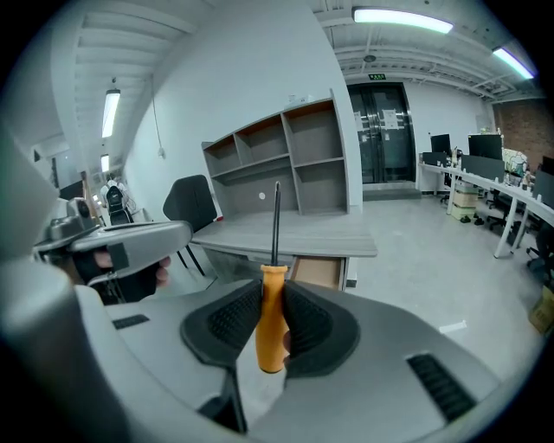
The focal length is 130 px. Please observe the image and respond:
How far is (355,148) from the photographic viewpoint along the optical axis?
0.572m

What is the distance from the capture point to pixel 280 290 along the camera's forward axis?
10.7cm

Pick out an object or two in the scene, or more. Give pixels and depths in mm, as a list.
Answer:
- screwdriver (273,333): 98 mm

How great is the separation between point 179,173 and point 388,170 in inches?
155.69

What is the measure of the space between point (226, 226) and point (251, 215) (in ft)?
0.632

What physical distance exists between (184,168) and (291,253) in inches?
55.08

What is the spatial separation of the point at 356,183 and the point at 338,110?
40.5 centimetres

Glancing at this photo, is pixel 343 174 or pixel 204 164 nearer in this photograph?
pixel 343 174

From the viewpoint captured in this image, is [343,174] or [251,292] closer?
[251,292]

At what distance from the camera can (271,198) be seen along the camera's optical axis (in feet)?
2.973

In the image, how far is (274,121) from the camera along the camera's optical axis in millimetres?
628

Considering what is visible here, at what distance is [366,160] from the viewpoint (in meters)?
2.555

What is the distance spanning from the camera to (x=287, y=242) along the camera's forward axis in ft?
1.657

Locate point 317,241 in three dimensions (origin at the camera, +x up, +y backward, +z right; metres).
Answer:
(-0.089, -0.466, 0.154)

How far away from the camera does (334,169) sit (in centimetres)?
66.4

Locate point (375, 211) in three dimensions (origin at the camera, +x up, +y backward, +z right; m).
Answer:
(0.118, -2.071, 1.840)

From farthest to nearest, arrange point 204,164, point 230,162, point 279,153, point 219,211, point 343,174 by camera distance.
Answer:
point 219,211 → point 204,164 → point 230,162 → point 279,153 → point 343,174

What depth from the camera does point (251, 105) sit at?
67.0 cm
